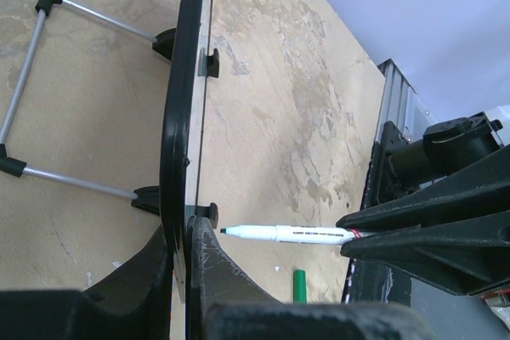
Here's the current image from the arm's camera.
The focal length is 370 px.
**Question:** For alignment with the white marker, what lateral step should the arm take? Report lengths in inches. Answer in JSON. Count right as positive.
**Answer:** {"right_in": 3.1}

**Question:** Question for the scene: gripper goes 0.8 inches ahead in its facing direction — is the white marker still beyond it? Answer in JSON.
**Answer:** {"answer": true}

